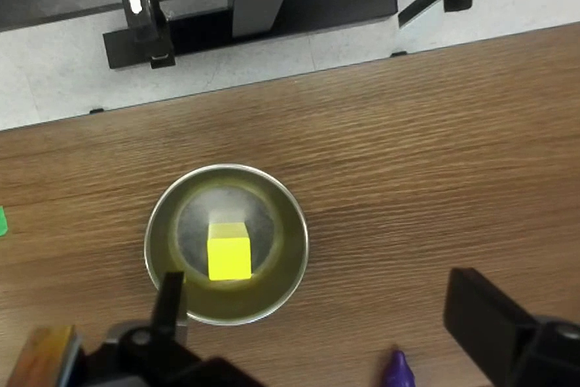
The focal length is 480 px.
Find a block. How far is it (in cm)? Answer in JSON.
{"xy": [229, 258], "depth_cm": 32.2}
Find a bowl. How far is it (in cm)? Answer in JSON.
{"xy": [233, 306], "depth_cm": 37.4}
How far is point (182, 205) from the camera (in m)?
0.39
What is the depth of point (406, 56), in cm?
36.1
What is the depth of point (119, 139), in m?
0.38
